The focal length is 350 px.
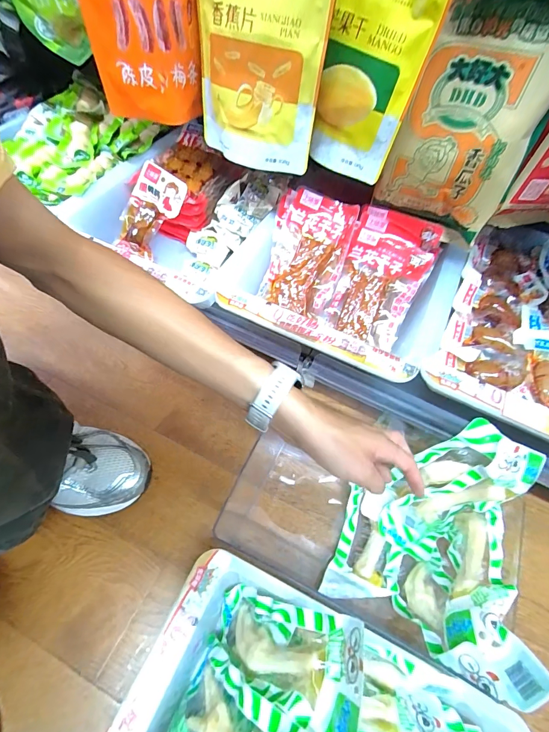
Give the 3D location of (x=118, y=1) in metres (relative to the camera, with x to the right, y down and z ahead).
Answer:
(-0.145, -0.339, 0.328)

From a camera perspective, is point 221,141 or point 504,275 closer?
point 221,141

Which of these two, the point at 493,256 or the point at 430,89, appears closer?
the point at 430,89

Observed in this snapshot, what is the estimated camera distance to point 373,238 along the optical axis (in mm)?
445

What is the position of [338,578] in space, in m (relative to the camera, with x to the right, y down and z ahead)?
(0.074, 0.248, 0.411)

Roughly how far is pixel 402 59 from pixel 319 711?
1.821 feet

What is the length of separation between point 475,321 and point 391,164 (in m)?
0.225

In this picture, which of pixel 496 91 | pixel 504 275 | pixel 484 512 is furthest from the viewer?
pixel 504 275

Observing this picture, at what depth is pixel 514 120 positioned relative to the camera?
32.1cm

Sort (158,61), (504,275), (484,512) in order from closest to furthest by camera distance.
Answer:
(158,61) → (484,512) → (504,275)

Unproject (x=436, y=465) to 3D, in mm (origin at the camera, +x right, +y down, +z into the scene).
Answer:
(182, 112, 397)

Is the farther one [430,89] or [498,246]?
[498,246]

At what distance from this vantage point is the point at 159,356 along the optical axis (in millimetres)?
328

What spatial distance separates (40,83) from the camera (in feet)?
2.201

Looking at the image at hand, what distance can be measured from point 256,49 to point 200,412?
426 millimetres

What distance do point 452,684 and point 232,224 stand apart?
58.2 cm

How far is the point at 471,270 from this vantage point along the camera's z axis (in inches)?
18.99

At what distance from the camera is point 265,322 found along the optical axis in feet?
1.297

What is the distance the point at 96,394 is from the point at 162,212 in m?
0.286

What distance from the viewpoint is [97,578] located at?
41.2 centimetres

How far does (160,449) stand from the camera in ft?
1.631

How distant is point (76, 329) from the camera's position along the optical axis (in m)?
0.599

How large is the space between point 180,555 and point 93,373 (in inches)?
11.81
